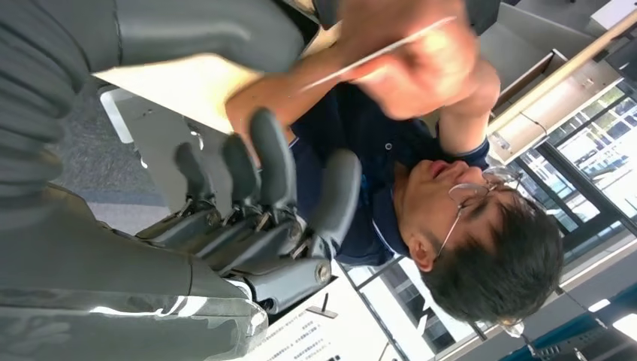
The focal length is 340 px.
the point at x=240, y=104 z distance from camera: 43.1cm
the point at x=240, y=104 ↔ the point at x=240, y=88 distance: 2.4cm
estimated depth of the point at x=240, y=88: 43.8cm
